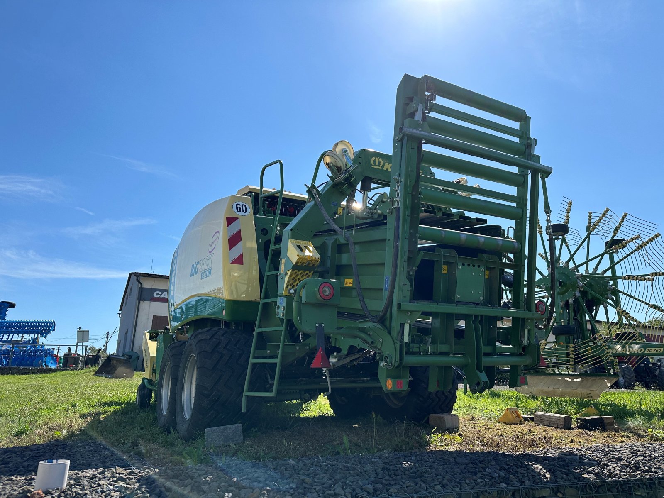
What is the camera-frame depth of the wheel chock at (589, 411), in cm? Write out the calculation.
Edges: (577, 415), (599, 413)
Real size across the line of sight ≈ 32.3 cm
Size in the image = sqrt((599 - 577)^2 + (415 - 413)^2) = 22 px
Focal length ≈ 540 px
Distance from the camera = focal length * real size / size in the image = 540 * 32.3 / 22 = 792.8 cm
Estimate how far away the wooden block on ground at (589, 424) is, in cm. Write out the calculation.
Edges: (576, 423), (605, 423)
Real size across the line of sight ≈ 37.4 cm
Size in the image = 605 - 576 = 29 px
Distance from the camera = focal length * real size / size in the image = 540 * 37.4 / 29 = 696.4 cm
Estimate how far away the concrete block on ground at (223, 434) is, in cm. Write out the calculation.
Edges: (204, 438), (242, 433)
Real size across the line of sight ≈ 39.1 cm
Size in the image = sqrt((242 - 204)^2 + (438 - 433)^2) = 38 px
Distance from the camera = focal length * real size / size in the image = 540 * 39.1 / 38 = 555.6 cm
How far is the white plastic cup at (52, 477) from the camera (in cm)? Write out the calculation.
Edges: (36, 475), (67, 475)
Real size across the line of sight ≈ 21.6 cm
Size in the image = 67 - 36 = 31 px
Distance from the camera = focal length * real size / size in the image = 540 * 21.6 / 31 = 376.3 cm
